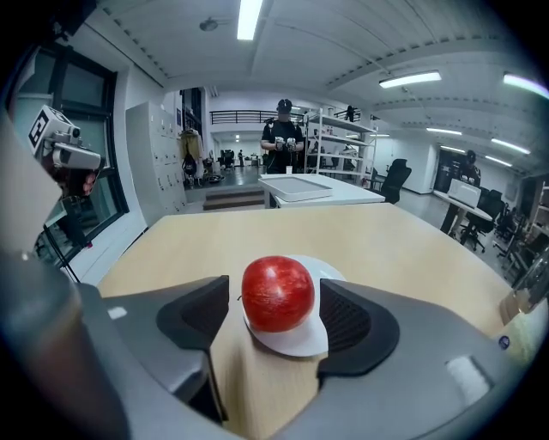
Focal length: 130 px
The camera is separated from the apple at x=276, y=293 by 9.4 cm.
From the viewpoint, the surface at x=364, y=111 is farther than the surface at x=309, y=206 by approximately 236.6 cm.
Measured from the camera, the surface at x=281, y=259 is 12.6 cm away.
